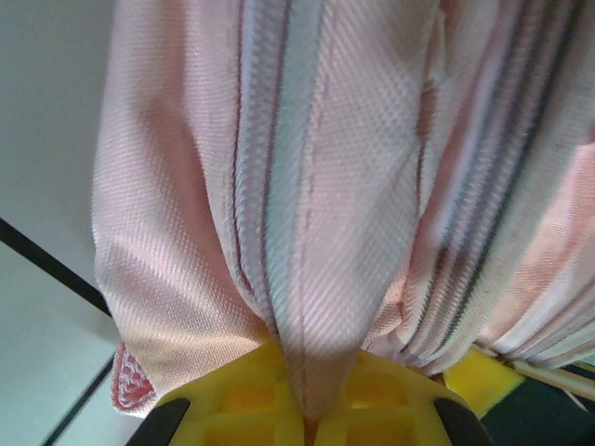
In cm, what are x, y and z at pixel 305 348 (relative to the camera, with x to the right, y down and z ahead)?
(0.2, 2.3, 7.0)

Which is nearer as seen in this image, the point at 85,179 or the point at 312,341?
the point at 312,341

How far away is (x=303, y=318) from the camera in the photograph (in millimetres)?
68

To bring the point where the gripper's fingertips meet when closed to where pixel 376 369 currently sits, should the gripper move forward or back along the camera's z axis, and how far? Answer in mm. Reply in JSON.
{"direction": "back", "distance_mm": 20}

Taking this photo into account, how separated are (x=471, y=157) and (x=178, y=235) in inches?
2.49

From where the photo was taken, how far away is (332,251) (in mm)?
65

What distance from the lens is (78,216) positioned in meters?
0.101

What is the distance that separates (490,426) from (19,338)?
200 mm

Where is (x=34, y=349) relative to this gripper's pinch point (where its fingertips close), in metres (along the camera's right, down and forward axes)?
(-0.072, 0.000, 0.005)

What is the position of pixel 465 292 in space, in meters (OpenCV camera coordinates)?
(0.039, 0.016, 0.085)

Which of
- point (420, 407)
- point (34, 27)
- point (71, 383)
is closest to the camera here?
point (420, 407)

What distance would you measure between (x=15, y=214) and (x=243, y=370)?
0.221 feet

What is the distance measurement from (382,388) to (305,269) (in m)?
0.028

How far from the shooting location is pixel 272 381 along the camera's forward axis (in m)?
0.071

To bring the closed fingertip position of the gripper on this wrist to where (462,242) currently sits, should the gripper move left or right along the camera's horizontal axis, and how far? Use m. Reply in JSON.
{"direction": "right", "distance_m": 0.034}

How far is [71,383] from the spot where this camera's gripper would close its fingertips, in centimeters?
7.2

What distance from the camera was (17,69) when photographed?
0.083m

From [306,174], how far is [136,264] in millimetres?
48

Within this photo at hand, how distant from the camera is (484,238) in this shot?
0.078 meters

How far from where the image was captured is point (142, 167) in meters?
0.078

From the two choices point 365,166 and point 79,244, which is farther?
point 79,244

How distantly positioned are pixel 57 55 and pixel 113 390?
0.096 metres

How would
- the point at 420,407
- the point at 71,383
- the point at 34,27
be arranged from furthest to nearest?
the point at 71,383
the point at 34,27
the point at 420,407

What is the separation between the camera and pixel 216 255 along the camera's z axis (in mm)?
84

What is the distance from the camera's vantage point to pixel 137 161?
78 millimetres

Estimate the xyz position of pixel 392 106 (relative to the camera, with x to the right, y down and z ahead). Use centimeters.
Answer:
(1.6, -2.0, 6.0)
